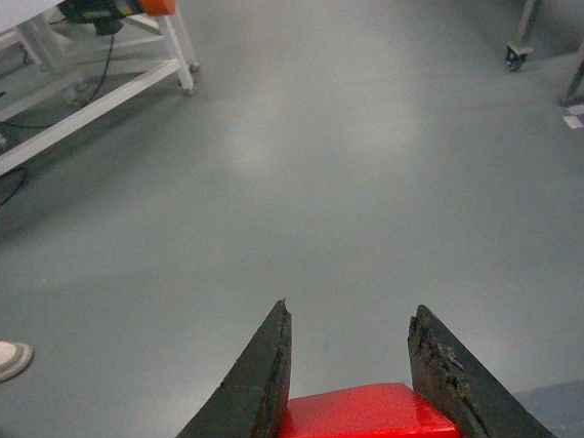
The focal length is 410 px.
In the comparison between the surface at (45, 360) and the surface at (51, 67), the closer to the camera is the surface at (45, 360).
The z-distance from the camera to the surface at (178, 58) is 5.6 feet.
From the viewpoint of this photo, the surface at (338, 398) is 0.3 feet away.
